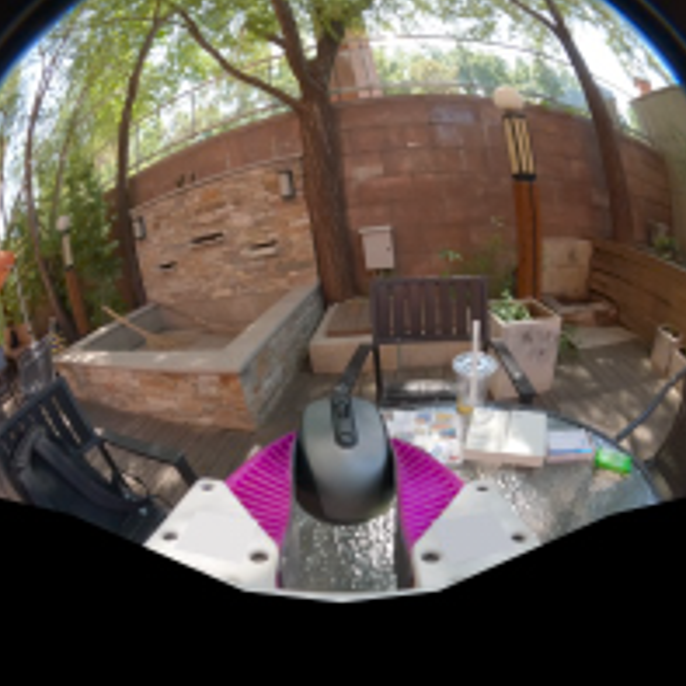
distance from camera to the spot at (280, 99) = 7.5 feet
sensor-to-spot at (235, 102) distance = 8.9 feet
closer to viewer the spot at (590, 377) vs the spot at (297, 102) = the spot at (590, 377)
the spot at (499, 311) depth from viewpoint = 5.5 feet
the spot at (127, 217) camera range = 10.8 feet
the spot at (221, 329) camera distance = 11.5 feet
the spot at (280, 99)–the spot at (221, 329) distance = 8.9 feet
